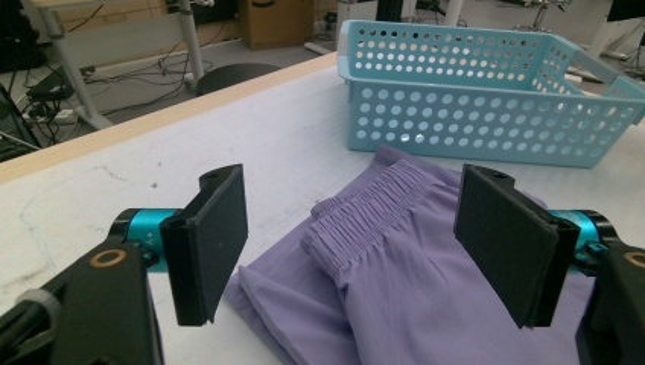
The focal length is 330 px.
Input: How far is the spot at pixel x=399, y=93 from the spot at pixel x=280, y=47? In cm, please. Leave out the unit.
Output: 232.8
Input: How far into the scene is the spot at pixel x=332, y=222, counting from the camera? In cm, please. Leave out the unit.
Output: 22.9
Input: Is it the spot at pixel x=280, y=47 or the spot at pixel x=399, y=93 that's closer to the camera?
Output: spot at pixel x=399, y=93
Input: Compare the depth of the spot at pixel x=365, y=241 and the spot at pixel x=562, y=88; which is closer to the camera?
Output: spot at pixel x=365, y=241
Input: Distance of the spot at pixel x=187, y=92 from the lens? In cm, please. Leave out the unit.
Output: 188.3
